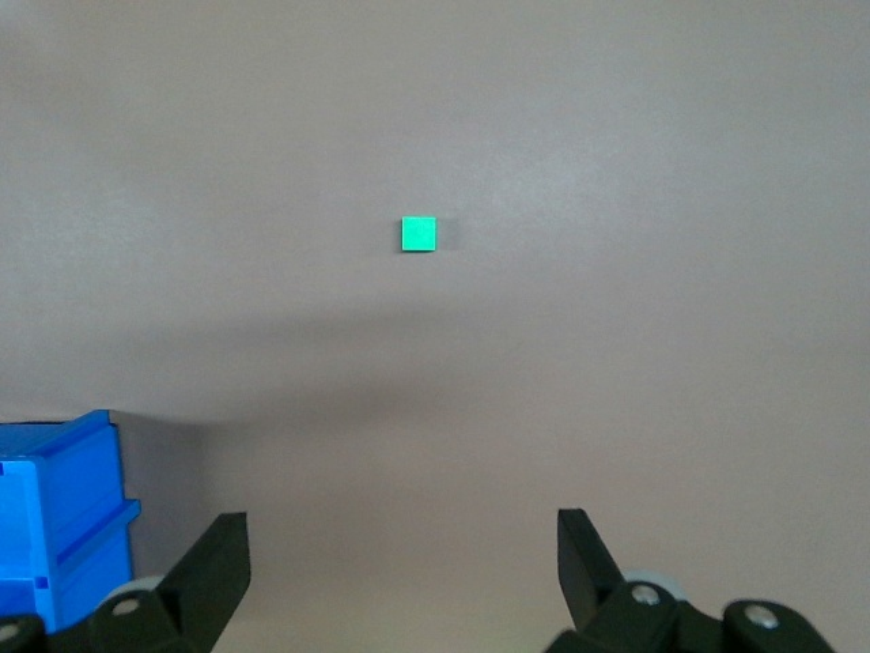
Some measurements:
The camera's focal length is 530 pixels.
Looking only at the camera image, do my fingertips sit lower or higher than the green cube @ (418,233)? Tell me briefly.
The fingertips are lower in the camera image.
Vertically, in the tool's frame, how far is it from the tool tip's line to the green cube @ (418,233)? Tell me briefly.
Just 11.4cm up.
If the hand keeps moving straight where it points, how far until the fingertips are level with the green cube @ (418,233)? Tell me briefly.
Around 41.6cm to go.
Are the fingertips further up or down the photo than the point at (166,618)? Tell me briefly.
In the photo, the fingertips appear further up.
